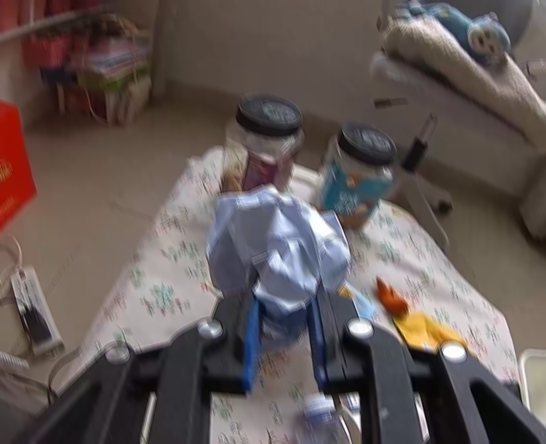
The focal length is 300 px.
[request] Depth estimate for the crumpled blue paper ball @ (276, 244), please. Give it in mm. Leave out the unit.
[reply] 111
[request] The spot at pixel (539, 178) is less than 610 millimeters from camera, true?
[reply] nope
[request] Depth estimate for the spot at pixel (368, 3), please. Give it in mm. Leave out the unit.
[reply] 919
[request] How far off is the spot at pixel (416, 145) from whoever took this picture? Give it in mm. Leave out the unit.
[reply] 902
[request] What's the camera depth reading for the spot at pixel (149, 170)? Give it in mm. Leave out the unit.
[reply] 915
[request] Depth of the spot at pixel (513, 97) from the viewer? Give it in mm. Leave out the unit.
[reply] 501
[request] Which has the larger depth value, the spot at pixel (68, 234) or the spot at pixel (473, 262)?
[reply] spot at pixel (473, 262)
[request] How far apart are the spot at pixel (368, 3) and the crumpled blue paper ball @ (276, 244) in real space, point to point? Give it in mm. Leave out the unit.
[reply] 1236
